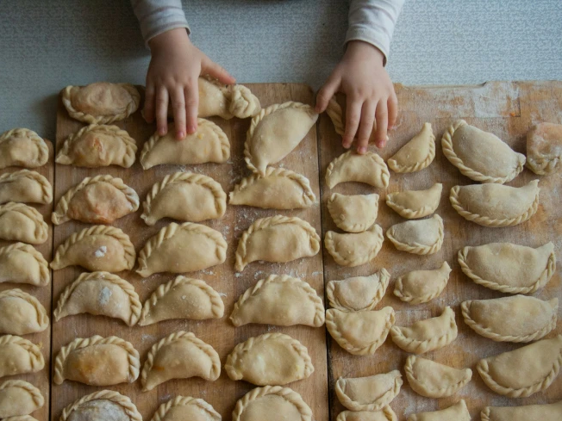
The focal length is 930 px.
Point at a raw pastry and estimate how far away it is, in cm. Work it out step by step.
Location: (508, 266)
Edges: (458, 262), (554, 269)
Span in the image = sqrt((554 - 458)**2 + (269 - 262)**2) = 96 px
Actual span ~ 10.3 cm
Depth = focal length * actual span / span in the image = 930 * 10.3 / 96 = 99.8 cm
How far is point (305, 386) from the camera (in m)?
0.967
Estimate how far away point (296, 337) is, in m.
0.977
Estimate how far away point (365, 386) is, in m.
0.955
